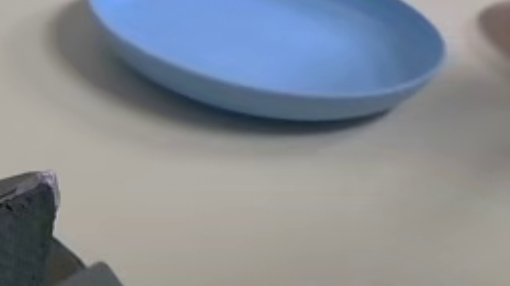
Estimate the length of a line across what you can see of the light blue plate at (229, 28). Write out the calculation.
Physical size ≈ 17.8 cm
Edges: (90, 1), (434, 70)
Apparent size = √((434 - 90)² + (70 - 1)²) = 351 px
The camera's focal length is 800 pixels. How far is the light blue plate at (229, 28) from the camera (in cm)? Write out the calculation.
Distance = focal length × physical size / apparent size = 800 × 17.8 / 351 = 40.6 cm
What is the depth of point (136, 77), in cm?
37.8
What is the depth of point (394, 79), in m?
0.401
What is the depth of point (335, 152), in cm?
34.2
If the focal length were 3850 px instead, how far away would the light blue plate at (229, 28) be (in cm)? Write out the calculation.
Distance = focal length × physical size / apparent size = 3850 × 17.8 / 351 = 195.2 cm
